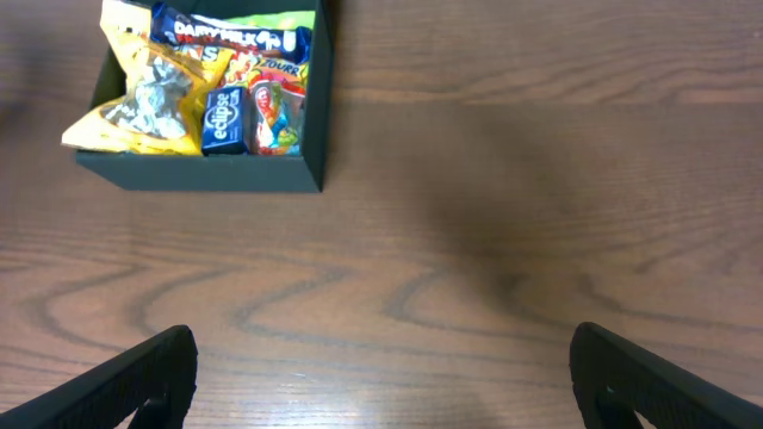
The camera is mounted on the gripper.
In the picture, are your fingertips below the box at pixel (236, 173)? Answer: yes
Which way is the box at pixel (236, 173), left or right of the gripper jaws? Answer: left
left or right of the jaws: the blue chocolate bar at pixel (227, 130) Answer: left
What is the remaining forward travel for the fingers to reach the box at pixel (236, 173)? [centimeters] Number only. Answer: 25.3
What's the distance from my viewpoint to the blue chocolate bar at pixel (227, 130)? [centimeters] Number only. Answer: 34.0
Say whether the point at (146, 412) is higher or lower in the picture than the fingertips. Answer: lower
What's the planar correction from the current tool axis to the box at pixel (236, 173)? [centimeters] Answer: left 12.7, then down 3.9
